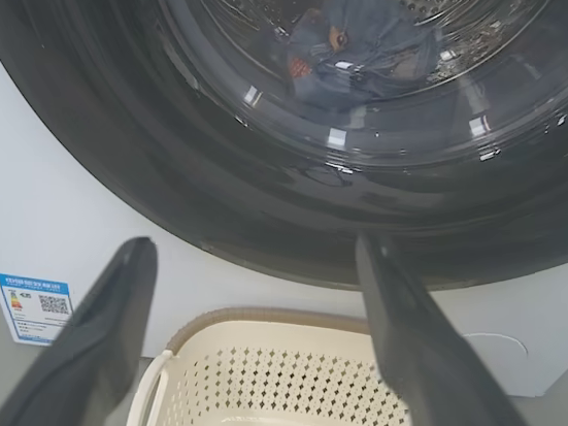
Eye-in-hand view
(1) What's the range from the camera to the clothes at x=360, y=52 (cm)? Round it. Use a full sentence.
Solution: Relative to the camera, the clothes at x=360, y=52 sits at a depth of 38 cm.
(2) What's the range from the camera to pixel x=401, y=200 (cm)? Round it. Use a full sentence.
Solution: Relative to the camera, pixel x=401, y=200 sits at a depth of 36 cm.
(3) What's the range from the camera to pixel x=30, y=104 (cm)? Round it. Use a full sentence.
Solution: Relative to the camera, pixel x=30, y=104 sits at a depth of 30 cm.
(4) What's the range from the camera to pixel x=81, y=65 (cm)? Round it. Use a full sentence.
Solution: Relative to the camera, pixel x=81, y=65 sits at a depth of 28 cm.
(5) What's the range from the camera to pixel x=362, y=363 (cm)? Round it. Use a full sentence.
Solution: Relative to the camera, pixel x=362, y=363 sits at a depth of 49 cm.
(6) What's the range from the camera to pixel x=106, y=35 (cm)? Round it. Use a full sentence.
Solution: Relative to the camera, pixel x=106, y=35 sits at a depth of 28 cm.
